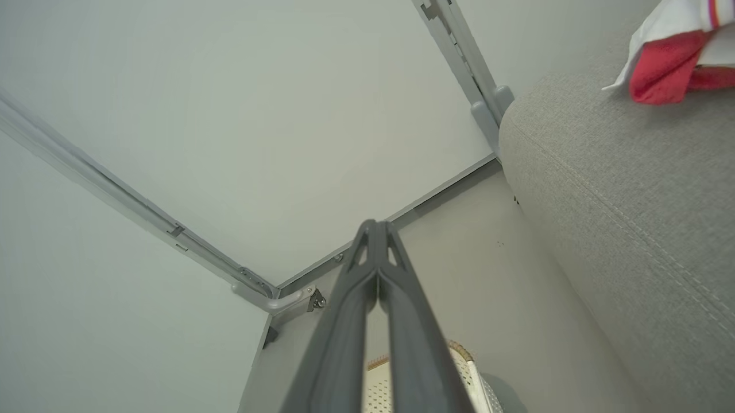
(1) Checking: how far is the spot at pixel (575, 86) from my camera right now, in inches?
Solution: 12.7 inches
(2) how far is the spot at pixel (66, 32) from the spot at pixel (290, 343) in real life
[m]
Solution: 1.045 meters
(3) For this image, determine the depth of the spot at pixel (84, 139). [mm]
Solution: 763 millimeters
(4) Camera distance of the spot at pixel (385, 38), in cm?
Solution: 64.9 centimeters
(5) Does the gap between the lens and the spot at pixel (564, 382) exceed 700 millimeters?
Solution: no
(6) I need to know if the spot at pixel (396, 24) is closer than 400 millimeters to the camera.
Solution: no
